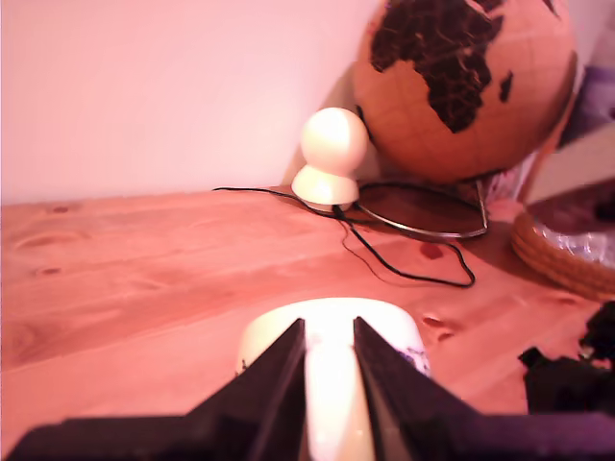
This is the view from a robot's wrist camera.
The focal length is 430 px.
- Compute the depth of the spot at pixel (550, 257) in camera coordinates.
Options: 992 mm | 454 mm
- 454 mm
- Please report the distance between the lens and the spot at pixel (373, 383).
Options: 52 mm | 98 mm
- 98 mm
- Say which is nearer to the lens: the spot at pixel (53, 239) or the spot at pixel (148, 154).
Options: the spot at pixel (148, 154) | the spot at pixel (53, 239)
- the spot at pixel (53, 239)
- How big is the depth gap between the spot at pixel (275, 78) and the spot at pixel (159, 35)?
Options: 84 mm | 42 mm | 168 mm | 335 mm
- 84 mm
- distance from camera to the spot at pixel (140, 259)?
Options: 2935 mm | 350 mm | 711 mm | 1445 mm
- 350 mm
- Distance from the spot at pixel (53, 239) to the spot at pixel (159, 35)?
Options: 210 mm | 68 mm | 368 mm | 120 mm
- 210 mm
